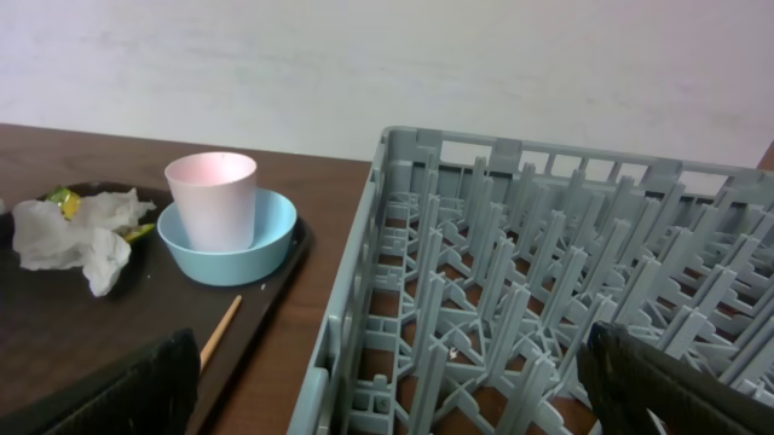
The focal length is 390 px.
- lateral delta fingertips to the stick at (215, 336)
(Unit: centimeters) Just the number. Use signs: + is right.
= -12.4
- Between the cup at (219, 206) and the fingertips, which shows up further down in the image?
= The fingertips
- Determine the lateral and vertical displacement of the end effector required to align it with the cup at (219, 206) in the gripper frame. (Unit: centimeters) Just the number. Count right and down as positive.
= -13.6, 5.5
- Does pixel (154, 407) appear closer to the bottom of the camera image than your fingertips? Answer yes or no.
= Yes
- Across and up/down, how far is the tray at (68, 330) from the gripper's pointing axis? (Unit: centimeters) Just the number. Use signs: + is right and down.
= -23.2, 12.4
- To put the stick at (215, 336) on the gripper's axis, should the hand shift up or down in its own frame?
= down
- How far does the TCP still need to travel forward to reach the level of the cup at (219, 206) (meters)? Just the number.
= 0.223
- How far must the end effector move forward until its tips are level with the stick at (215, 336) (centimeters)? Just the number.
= 15.2
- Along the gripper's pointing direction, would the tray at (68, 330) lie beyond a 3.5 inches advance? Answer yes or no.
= Yes
